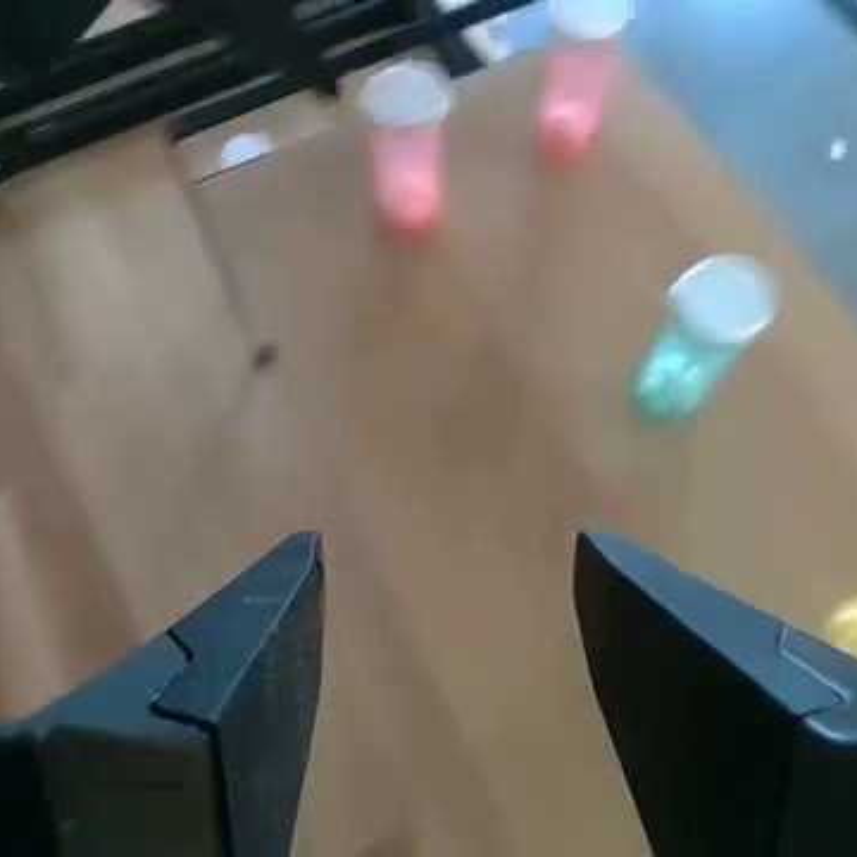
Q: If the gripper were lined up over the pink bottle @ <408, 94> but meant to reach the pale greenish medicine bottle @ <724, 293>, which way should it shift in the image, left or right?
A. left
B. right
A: B
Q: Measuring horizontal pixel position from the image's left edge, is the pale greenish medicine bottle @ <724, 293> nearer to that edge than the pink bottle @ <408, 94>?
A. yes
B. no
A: B
